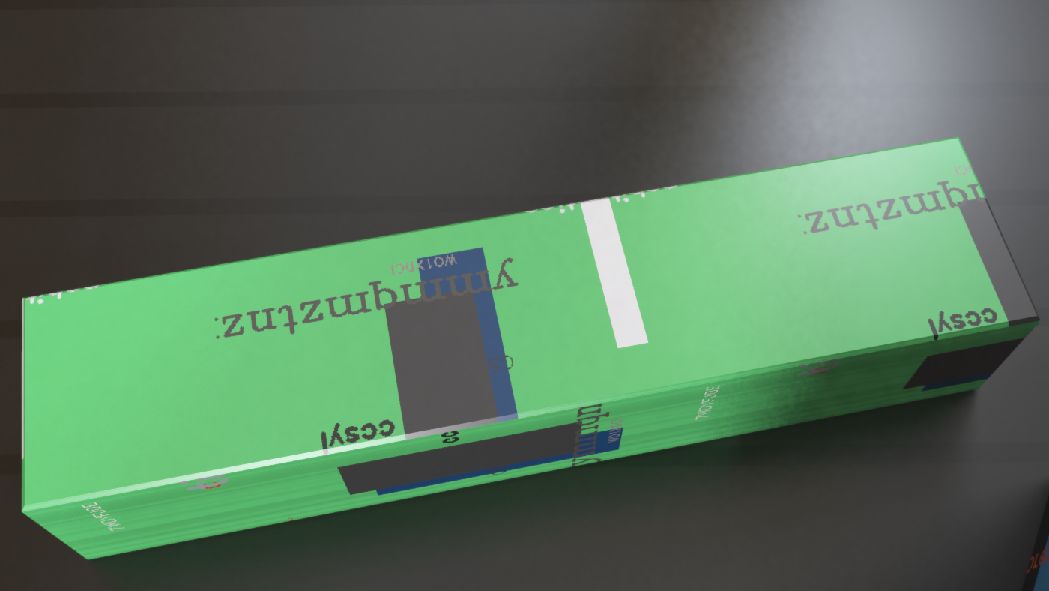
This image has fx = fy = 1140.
Q: How far away from the viewer does point (536, 444) sit in cm? Leave out the unit.
A: 23.0
Q: Identify whichever of the box at (509, 346) and point (355, 221) lies farther from the camera.
A: point (355, 221)
Q: Depth reading at point (477, 350) in cm? Leave out the unit.
A: 22.1
Q: depth from camera for point (420, 271)
Give it in cm. Leave out the unit.
A: 22.8
Q: At what distance from the camera does point (332, 521) appear in cm? Leave out the unit.
A: 24.2
